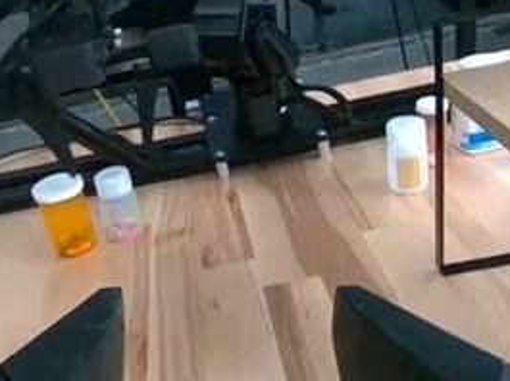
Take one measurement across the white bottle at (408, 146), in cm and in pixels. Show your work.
Actual span ≈ 6.8 cm
Endpoints: (408, 116), (408, 193)
Span in pixels = 193 - 116 = 77 px
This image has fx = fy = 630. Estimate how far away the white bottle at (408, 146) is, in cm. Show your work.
Distance = focal length · actual span / span in pixels = 630 · 6.8 / 77 = 55.6 cm
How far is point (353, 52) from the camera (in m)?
3.34
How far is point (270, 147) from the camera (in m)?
0.66
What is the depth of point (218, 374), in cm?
40.7
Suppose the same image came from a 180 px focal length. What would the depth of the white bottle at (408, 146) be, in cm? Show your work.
Distance = focal length · actual span / span in pixels = 180 · 6.8 / 77 = 15.9 cm
